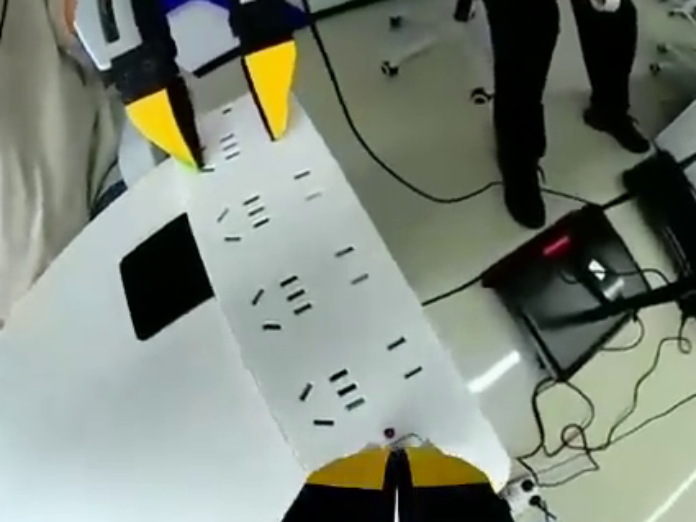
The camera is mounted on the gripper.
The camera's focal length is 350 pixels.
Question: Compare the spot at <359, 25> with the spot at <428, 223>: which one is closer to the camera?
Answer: The spot at <428, 223>

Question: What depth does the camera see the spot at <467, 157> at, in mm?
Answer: Approximately 984 mm

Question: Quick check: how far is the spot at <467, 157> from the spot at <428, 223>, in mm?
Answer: Approximately 256 mm

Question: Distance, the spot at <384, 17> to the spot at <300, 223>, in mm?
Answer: Approximately 1520 mm

